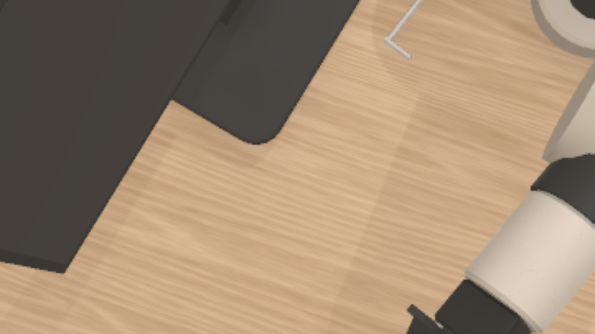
(1) Which is further off, the hex key at [406, 17] or the monitor at [119, 43]? Return JSON.
Solution: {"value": "hex key"}
(2) is the spot at pixel [305, 25] closer than 90 inches to the camera
Return JSON.
Solution: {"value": true}
(3) Is the spot at pixel [157, 158] in front of the spot at pixel [96, 142], as seen from the camera? Return JSON.
Solution: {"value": false}
(4) Taking depth into account, what's the distance between the spot at pixel [116, 150] and the hex key at [406, 17] (inches)? Return JSON.
Solution: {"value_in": 11.8}
